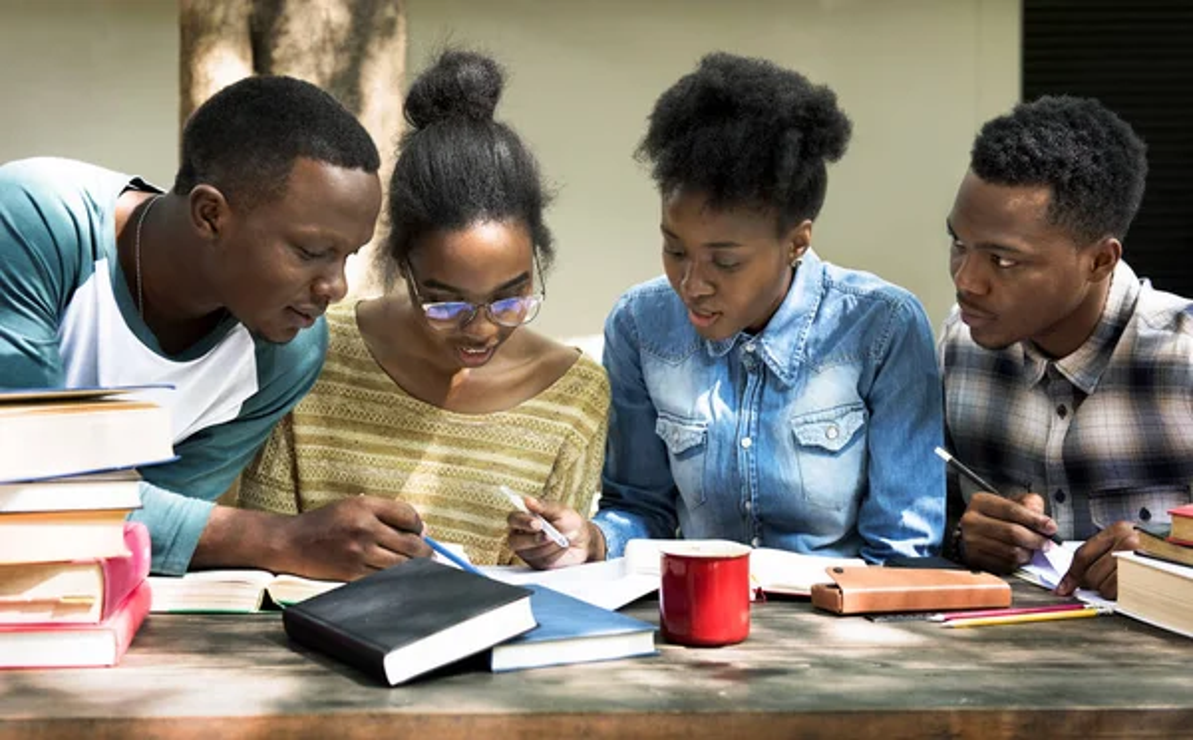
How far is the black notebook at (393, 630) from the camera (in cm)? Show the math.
Opposite edges: (282, 611), (535, 625)
Actual span across the line of sight ≈ 34.5 cm
Apparent span = √((535 − 282)² + (625 − 611)²) = 253 px
Focal length ≈ 1540 px
Depth = focal length × actual span / apparent span = 1540 × 34.5 / 253 = 210.0 cm
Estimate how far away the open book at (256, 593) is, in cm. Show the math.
Opposite edges: (150, 584), (341, 584)
Actual span across the line of sight ≈ 30.5 cm
Apparent span = 341 − 150 = 191 px
Depth = focal length × actual span / apparent span = 1540 × 30.5 / 191 = 245.9 cm
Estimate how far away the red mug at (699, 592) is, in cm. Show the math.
Opposite edges: (705, 539), (705, 647)
Actual span across the line of sight ≈ 15.5 cm
Apparent span = 647 − 539 = 108 px
Depth = focal length × actual span / apparent span = 1540 × 15.5 / 108 = 221.0 cm
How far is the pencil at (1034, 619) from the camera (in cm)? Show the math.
Opposite edges: (941, 626), (1107, 610)
Actual span across the line of sight ≈ 26.1 cm
Apparent span = √((1107 − 941)² + (626 − 610)²) = 167 px
Depth = focal length × actual span / apparent span = 1540 × 26.1 / 167 = 240.7 cm
